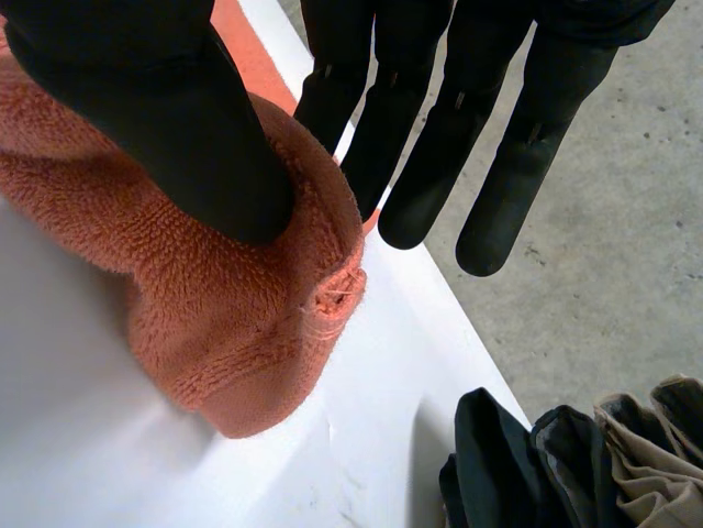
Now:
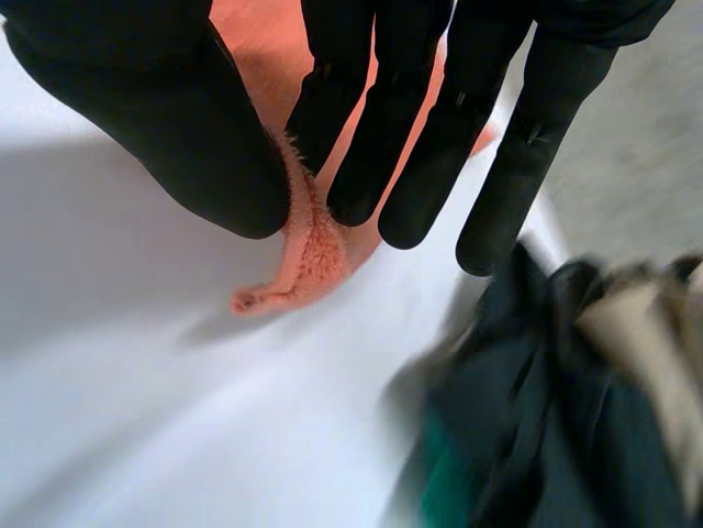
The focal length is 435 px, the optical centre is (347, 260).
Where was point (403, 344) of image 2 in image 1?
out of view
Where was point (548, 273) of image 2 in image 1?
[525, 426]
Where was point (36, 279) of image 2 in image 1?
out of view
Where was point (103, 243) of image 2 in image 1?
out of view
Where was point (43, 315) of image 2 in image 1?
out of view
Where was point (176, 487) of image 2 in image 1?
out of view
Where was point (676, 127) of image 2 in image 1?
[573, 215]
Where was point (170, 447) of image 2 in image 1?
out of view
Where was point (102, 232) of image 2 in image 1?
out of view
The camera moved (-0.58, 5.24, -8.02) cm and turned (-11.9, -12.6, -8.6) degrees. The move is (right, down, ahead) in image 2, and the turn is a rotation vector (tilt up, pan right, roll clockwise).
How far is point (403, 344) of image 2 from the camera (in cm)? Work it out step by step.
In image 1: out of view, so can't triangulate
Estimated depth ≈ 25.7 cm
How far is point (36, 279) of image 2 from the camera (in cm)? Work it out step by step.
In image 1: out of view, so can't triangulate
Estimated depth ≈ 14.0 cm
